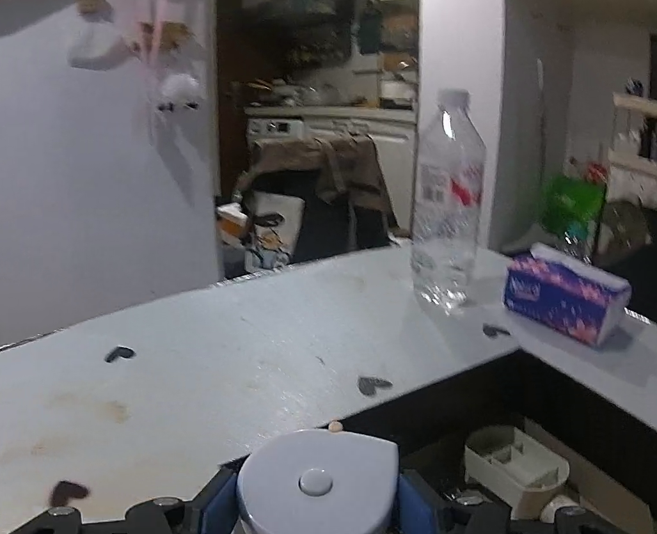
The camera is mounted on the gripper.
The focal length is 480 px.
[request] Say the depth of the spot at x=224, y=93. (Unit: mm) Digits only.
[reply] 3129
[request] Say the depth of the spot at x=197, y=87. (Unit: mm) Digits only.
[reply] 1034
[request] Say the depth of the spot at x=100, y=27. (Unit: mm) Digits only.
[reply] 889
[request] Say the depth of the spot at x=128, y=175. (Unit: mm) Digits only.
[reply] 1041
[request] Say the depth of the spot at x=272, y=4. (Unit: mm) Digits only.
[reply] 2747
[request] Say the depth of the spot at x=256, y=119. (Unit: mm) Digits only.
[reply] 3059
